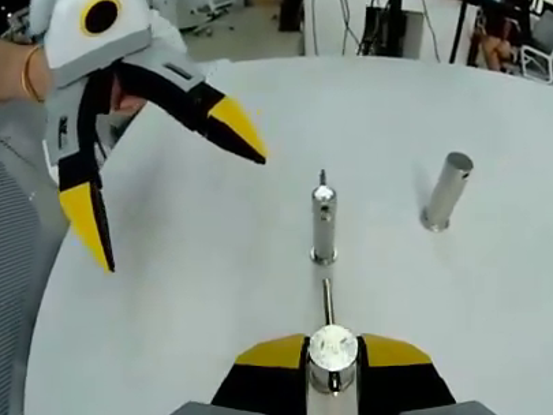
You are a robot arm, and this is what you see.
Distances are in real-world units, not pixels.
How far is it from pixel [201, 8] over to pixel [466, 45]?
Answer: The 3D distance between pixel [201, 8] and pixel [466, 45] comes to 3.24m.
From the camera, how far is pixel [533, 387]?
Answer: Pixel [533, 387] appears at a camera distance of 0.11m.
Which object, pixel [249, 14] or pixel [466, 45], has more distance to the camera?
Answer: Between pixel [249, 14] and pixel [466, 45], the object deeper in the scene is pixel [249, 14].
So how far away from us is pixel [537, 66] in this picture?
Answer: Pixel [537, 66] is at a depth of 1.26m.
